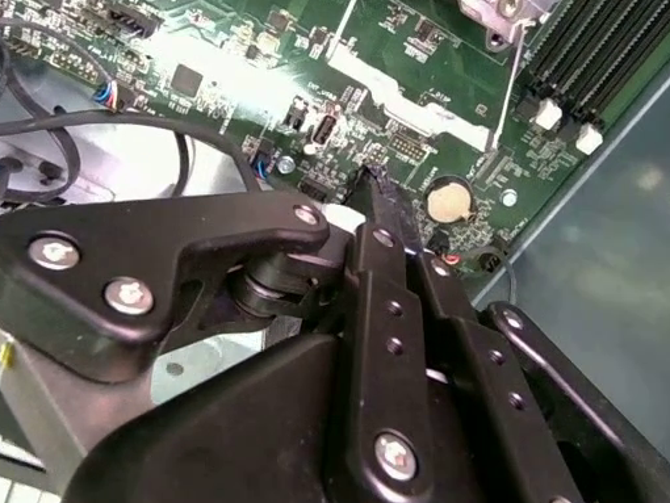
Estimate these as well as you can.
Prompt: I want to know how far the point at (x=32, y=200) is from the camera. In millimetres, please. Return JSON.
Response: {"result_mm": 234}

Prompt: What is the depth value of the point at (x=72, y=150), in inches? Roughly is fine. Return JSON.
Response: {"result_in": 9}

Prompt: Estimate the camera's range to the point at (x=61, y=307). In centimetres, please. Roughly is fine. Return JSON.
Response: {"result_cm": 7}

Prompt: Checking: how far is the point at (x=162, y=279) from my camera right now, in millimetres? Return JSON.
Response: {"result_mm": 80}

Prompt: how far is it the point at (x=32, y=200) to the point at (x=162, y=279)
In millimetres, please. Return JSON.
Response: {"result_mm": 191}

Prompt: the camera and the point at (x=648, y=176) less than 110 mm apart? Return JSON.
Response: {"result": false}

